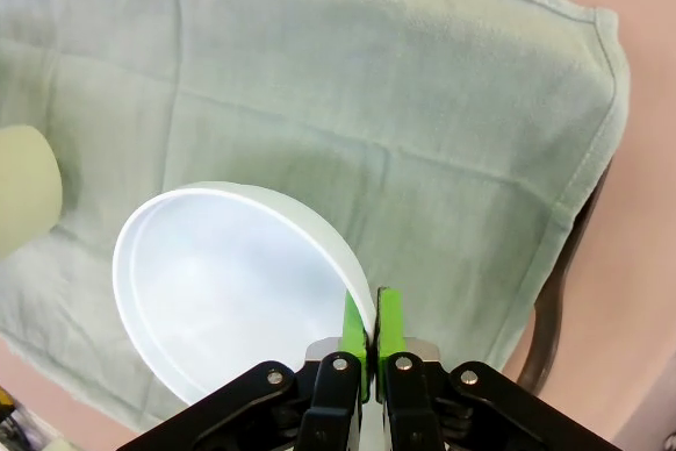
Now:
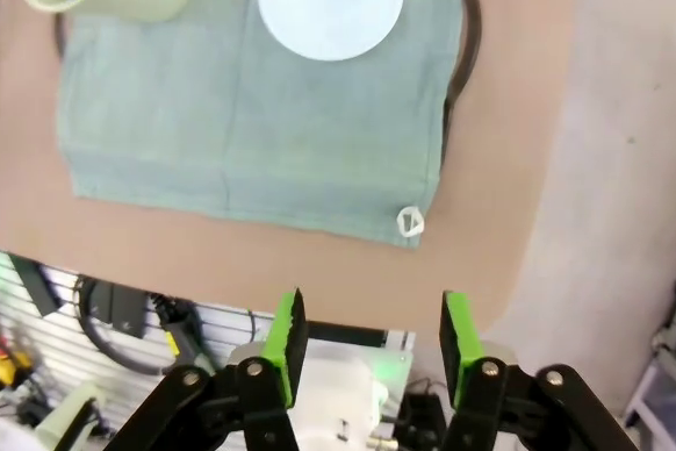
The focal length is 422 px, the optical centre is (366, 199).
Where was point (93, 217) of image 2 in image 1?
[31, 379]
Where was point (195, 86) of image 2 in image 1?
[103, 318]
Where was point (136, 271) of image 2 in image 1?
[80, 439]
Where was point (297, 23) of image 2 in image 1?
[201, 353]
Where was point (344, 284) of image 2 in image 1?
out of view
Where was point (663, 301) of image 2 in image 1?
out of view
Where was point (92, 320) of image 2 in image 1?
hidden
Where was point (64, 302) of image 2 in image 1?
hidden
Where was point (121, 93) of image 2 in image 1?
[26, 288]
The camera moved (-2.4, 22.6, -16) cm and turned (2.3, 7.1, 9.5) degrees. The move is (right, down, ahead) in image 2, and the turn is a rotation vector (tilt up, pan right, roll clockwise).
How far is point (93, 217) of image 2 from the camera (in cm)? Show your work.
Match in image 1: (31, 379)
Lens distortion: too large to triangulate
Depth ≈ 40.9 cm
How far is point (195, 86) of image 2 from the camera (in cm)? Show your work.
Match in image 1: (103, 318)
Lens distortion: too large to triangulate
Depth ≈ 37.0 cm
